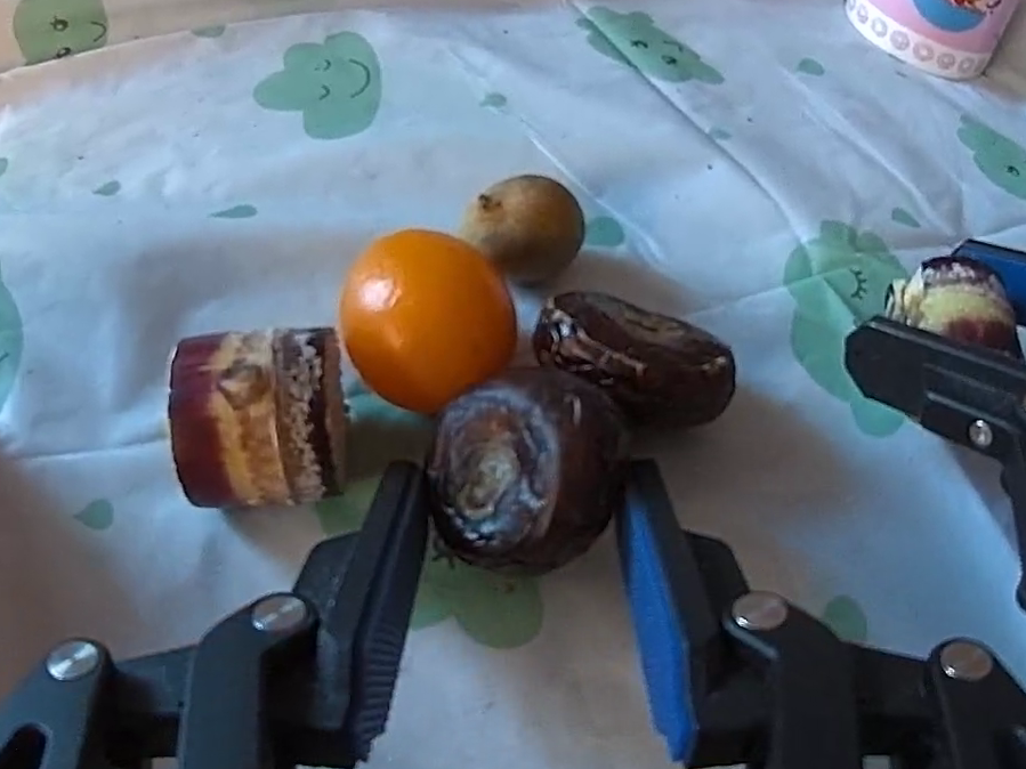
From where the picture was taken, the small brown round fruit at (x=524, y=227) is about 0.159 m away.
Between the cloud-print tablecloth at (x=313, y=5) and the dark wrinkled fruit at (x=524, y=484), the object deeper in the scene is the cloud-print tablecloth.
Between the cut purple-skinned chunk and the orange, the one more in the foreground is the cut purple-skinned chunk.
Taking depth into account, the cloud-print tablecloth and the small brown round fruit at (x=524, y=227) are 0.168 m apart.
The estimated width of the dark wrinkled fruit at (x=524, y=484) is 0.032 m.
